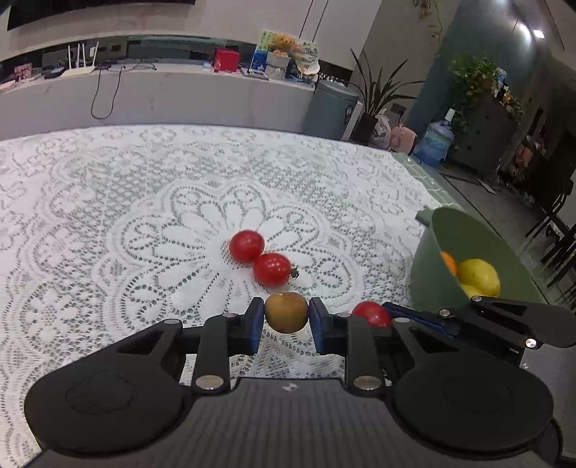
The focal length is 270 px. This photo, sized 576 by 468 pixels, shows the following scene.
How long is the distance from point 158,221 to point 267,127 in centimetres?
145.4

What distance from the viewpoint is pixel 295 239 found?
286 millimetres

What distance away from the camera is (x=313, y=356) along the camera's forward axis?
0.20m

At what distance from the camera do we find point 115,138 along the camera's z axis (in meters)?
0.33

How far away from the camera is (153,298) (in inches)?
7.42

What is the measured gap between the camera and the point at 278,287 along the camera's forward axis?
225mm

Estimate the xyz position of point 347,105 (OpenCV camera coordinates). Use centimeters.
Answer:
(32.6, -75.0, 133.2)

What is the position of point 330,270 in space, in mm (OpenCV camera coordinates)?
(42, 30, 269)

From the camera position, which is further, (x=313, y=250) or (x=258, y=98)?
(x=258, y=98)

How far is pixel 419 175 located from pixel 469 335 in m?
0.54

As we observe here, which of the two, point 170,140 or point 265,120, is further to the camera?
point 265,120

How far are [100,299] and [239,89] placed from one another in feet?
4.72

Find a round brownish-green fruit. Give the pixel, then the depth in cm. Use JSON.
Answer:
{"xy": [286, 312], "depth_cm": 14.2}

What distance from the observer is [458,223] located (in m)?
0.30

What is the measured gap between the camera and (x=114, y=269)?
192 millimetres

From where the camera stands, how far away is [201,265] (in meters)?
0.23

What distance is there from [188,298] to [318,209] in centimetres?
20.3

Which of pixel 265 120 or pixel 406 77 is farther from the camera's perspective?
pixel 406 77
